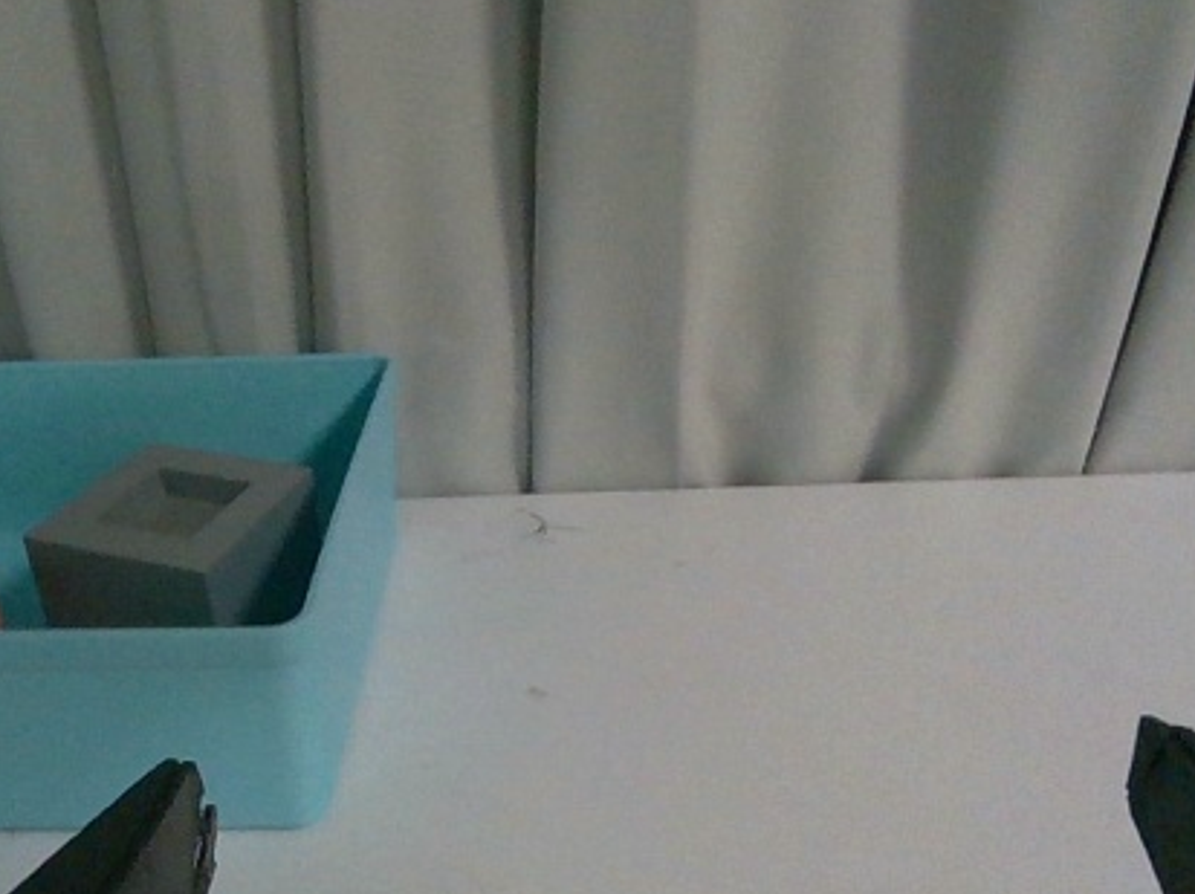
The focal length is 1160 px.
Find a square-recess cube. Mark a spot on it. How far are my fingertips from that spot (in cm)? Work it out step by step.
Where the fingertips would meet: at (618, 770), depth ~ 10.0 cm
Square-recess cube: at (175, 542), depth ~ 47.6 cm
Ahead = object depth - fingertip depth = 47.6 - 10.0 = 37.6 cm
Right of the fingertips ~ -15.4 cm
Down from the fingertips ~ -1.0 cm
Distance = sqrt(ahead**2 + right**2 + down**2) = sqrt(37.6**2 + (-15.4)**2 + (-1.0)**2) = 40.6 cm
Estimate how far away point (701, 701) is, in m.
0.516
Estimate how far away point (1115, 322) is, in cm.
61.6
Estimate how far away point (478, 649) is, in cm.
54.9
